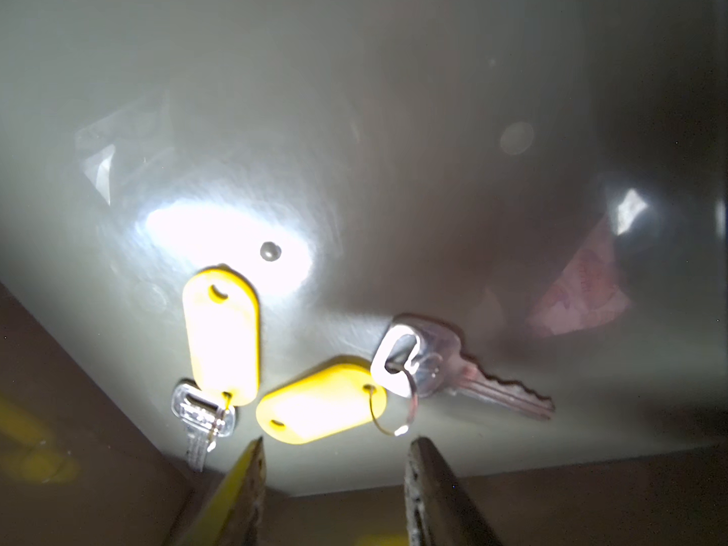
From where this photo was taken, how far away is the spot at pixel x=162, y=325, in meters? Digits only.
0.104
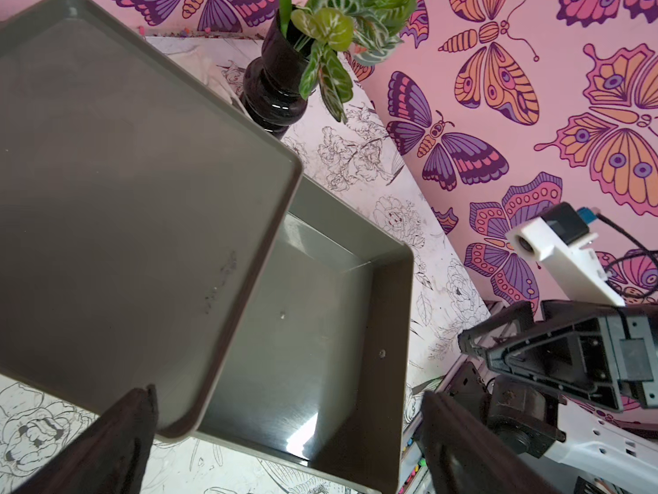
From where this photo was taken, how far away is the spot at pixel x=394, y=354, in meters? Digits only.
0.279
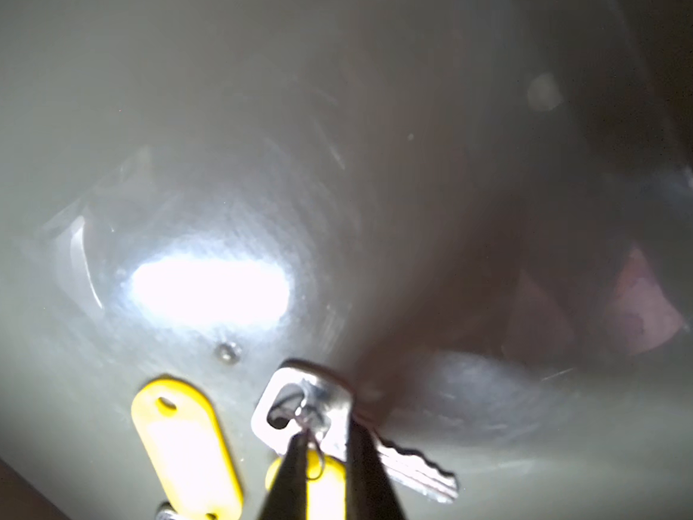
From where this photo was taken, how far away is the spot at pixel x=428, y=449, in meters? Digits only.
0.101
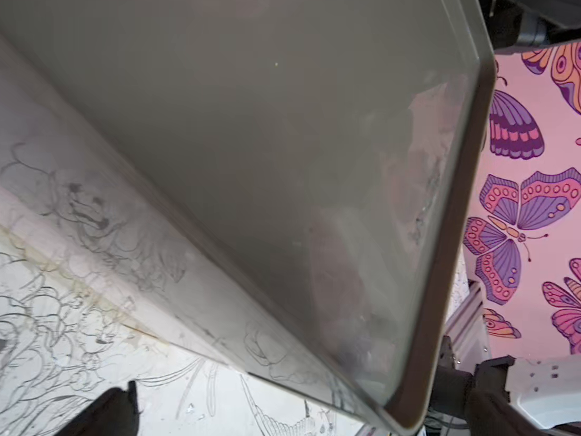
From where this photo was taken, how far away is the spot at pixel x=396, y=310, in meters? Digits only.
0.126
